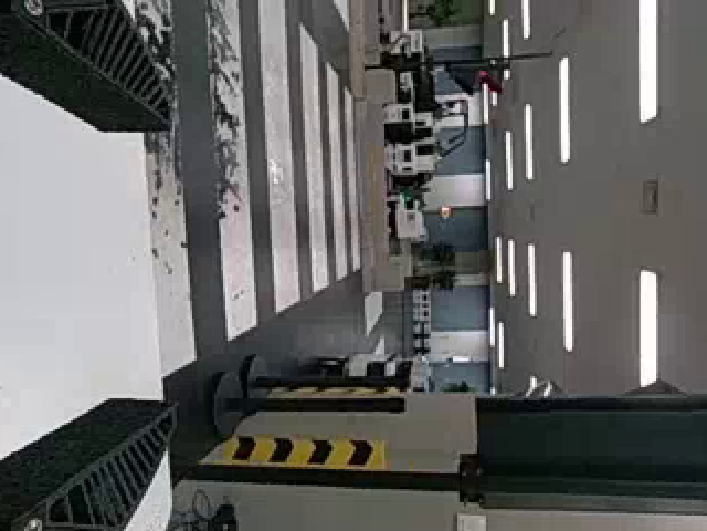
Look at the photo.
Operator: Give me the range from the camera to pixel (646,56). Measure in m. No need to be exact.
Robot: Around 3.6 m
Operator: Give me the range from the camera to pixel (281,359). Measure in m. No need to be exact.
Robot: Around 3.2 m
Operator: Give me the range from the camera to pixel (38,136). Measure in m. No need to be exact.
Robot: Around 0.4 m
